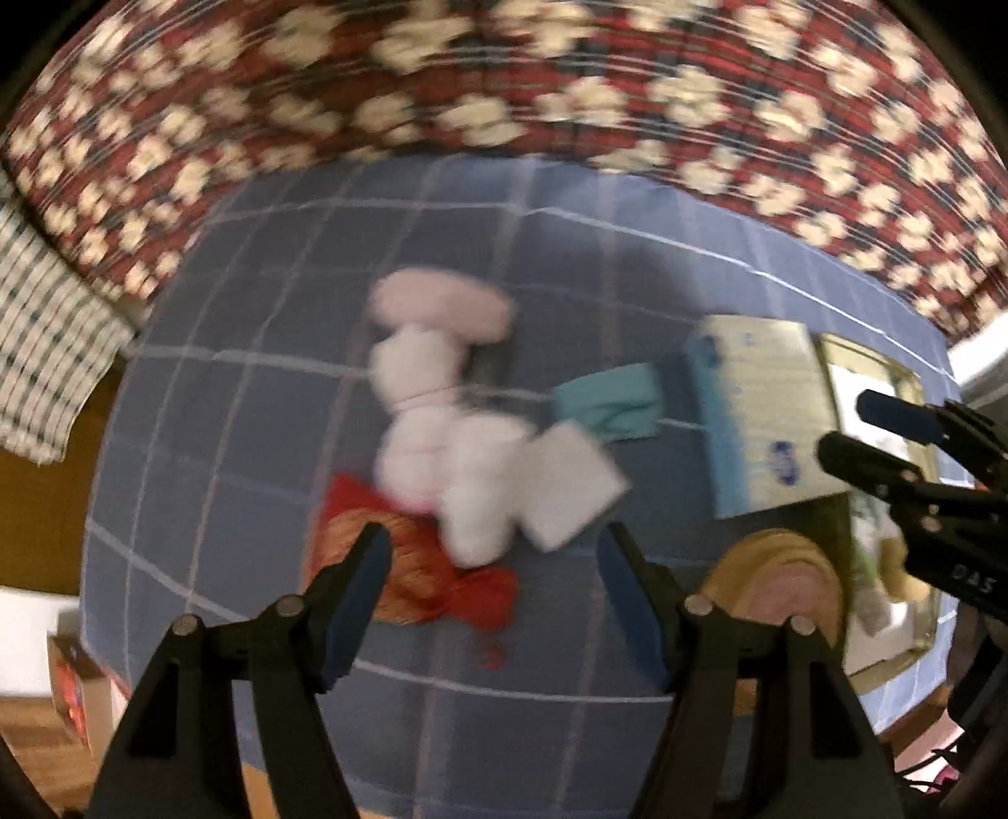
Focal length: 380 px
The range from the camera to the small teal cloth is 23.0 centimeters.
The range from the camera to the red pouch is 18.0 centimeters.
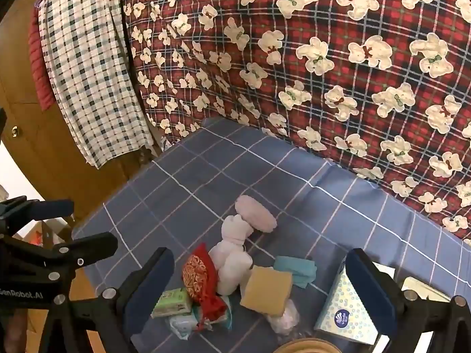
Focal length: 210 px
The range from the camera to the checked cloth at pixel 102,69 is 56.9 centimeters.
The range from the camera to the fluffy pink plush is 33.9 centimeters.
